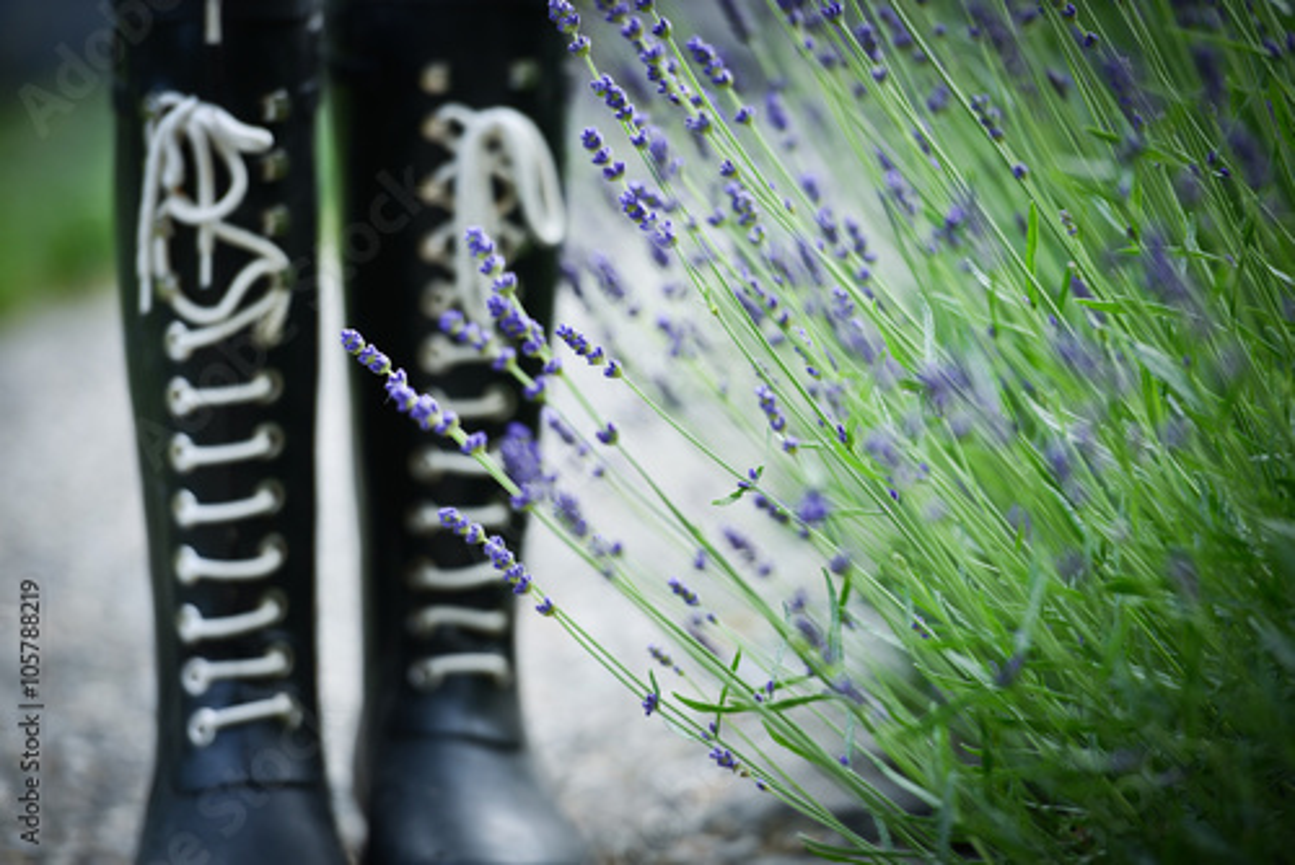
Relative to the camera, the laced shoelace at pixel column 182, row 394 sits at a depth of 89.3 cm.
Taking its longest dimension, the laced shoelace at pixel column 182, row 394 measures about 28.0 cm.
